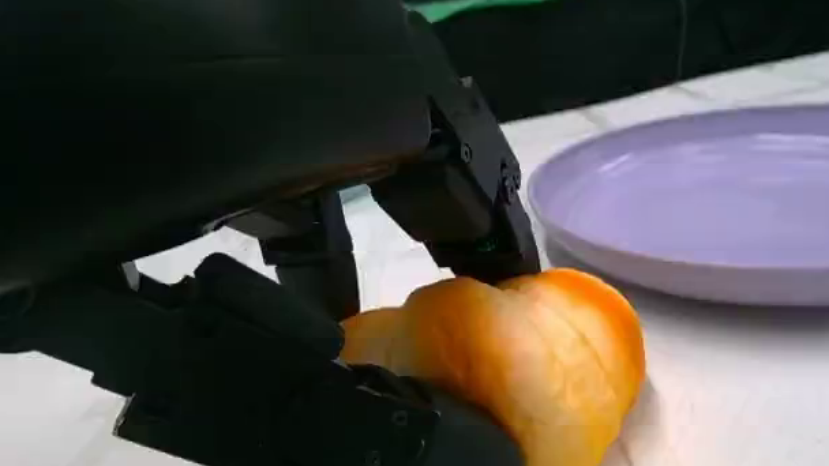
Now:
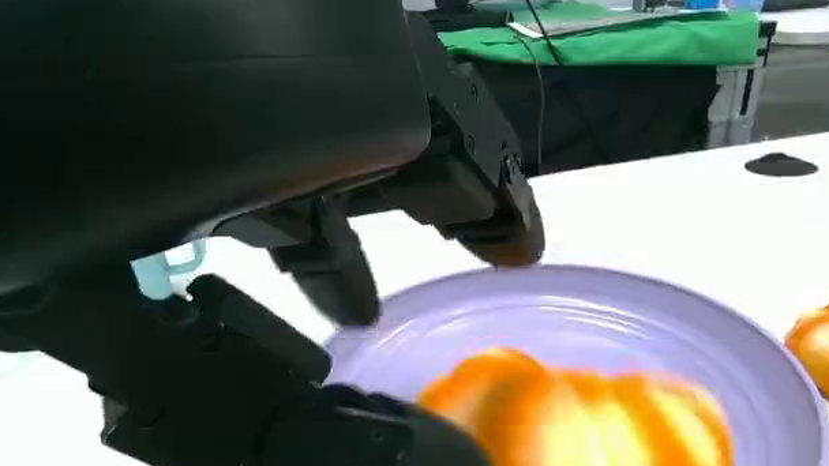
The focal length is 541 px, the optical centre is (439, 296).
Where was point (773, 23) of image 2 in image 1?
out of view
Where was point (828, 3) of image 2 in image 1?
out of view
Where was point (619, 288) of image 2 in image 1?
[824, 122]
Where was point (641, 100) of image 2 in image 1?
[796, 14]
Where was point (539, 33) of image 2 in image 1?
out of view
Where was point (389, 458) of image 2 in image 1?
moved
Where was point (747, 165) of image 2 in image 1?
out of view
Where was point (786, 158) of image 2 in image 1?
out of view
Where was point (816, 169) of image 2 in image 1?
out of view
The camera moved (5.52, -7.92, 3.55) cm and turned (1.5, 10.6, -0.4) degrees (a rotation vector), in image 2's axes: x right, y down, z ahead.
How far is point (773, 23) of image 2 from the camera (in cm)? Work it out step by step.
In image 1: out of view, so can't triangulate
Depth by eye ≈ 78.0 cm
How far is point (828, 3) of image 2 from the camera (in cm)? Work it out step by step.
In image 1: out of view, so can't triangulate
Depth by eye ≈ 119.8 cm
